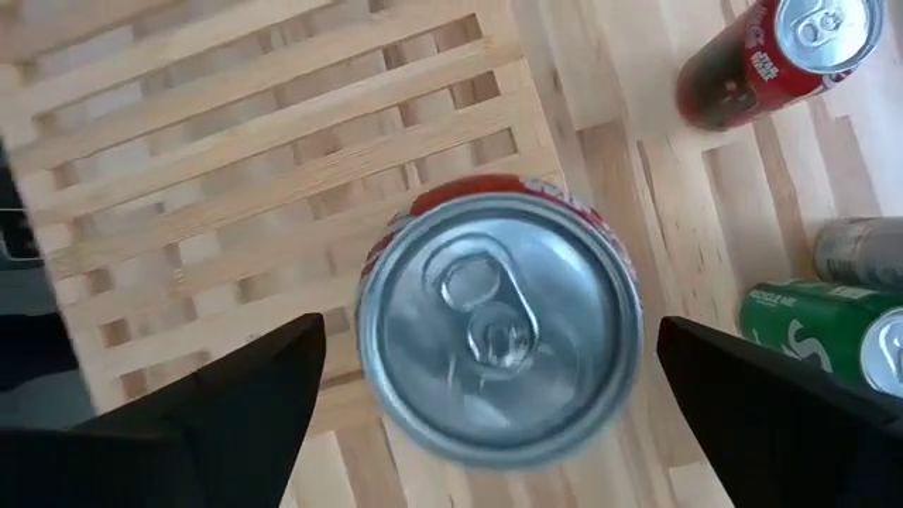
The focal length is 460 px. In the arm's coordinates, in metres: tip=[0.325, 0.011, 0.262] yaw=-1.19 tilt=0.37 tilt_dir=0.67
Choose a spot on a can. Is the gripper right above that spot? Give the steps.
Can: pixel (494, 325)
Spot straight below the gripper: (504, 331)
Offset right in the picture ≈ -0.002 m
Offset up in the picture ≈ 0.005 m
Picture right, in the arm's axes = (cos(yaw), sin(yaw)) = (cos(-1.19), sin(-1.19)) = (0.372, -0.928)
Picture up, in the arm's axes = (-sin(yaw), cos(yaw)) = (0.928, 0.372)
Move = offset right × picture right + offset up × picture up = -0.002 × (0.372, -0.928) + 0.005 × (0.928, 0.372) = (0.004, 0.004) m
Goal = tip + move = (0.325, 0.011) + (0.004, 0.004) = (0.329, 0.015) m
Distance to move = √(0.004² + 0.004²) = 0.006 m
Lined up (within 0.02 m)? 0.006 < 0.02, so yes
